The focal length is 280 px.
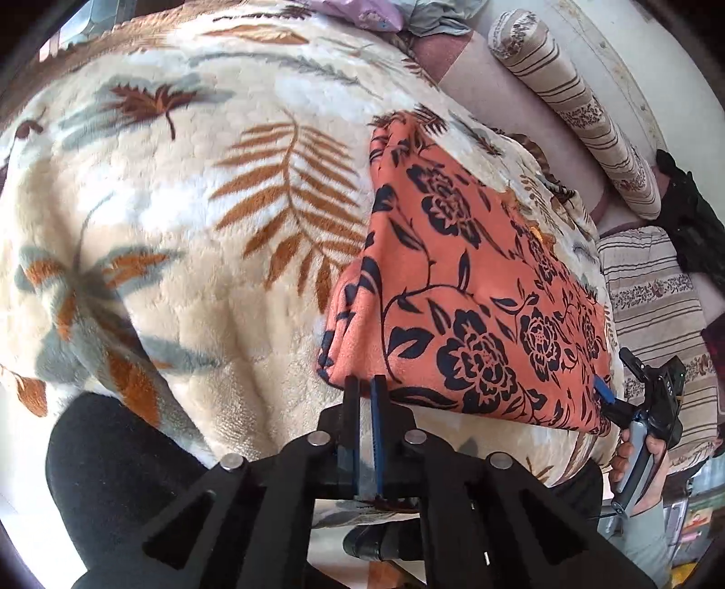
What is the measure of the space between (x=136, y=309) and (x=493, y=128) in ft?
2.44

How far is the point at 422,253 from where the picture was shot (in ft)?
0.54

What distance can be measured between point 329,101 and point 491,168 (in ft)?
0.91

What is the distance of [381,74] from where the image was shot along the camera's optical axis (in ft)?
1.00

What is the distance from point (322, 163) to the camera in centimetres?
17.7

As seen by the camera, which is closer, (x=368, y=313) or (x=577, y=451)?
(x=368, y=313)

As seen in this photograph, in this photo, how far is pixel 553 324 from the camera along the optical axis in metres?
0.23

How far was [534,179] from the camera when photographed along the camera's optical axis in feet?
1.61

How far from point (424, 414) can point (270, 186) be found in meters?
0.16

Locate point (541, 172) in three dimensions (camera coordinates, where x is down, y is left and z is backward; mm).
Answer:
(-353, -458, -534)

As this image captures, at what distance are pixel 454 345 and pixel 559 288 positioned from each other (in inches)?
9.28

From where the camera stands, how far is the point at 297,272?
13.9cm

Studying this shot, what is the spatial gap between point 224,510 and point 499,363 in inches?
6.90

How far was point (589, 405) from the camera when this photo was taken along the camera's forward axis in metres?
0.23

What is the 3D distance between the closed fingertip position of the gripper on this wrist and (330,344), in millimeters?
24

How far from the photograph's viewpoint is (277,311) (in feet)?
0.42

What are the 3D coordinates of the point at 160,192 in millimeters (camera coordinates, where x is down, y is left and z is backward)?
(-64, 107, -110)

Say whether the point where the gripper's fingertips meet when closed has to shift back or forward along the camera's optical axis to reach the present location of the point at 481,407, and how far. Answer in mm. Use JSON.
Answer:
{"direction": "forward", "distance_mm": 23}

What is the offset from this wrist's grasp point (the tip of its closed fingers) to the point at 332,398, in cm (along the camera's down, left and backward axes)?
(0.9, 1.4, -0.2)

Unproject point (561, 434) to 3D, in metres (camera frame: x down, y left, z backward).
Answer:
(0.136, -0.220, -0.225)

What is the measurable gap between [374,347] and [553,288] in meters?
0.27

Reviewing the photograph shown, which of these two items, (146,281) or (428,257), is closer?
(146,281)

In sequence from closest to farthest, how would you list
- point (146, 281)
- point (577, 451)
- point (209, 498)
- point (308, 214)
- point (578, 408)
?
point (209, 498), point (146, 281), point (308, 214), point (578, 408), point (577, 451)

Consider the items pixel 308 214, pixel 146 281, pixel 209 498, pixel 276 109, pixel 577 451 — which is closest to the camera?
pixel 209 498

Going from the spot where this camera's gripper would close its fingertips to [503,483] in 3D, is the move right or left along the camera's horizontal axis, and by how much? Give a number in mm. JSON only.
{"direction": "right", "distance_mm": 36}

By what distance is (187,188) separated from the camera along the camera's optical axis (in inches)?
4.62

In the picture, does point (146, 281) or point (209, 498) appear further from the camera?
point (146, 281)
